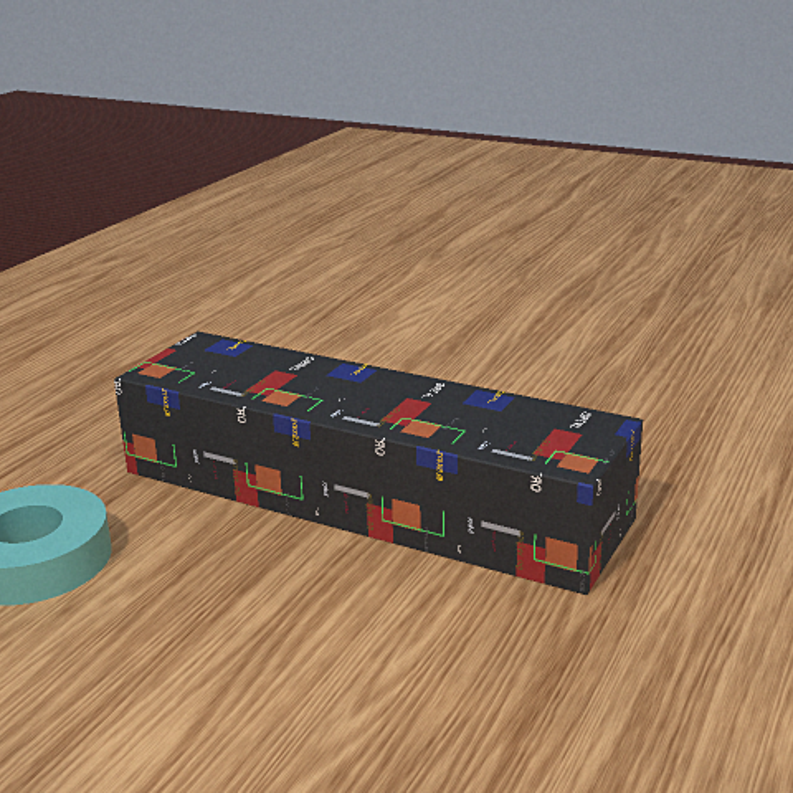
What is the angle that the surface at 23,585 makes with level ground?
90°.
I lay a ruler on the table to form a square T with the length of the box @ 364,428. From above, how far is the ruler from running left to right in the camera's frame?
61°.
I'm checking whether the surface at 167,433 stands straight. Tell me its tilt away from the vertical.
0°.
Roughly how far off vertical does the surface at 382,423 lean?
90°.
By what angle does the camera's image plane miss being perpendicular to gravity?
64°.
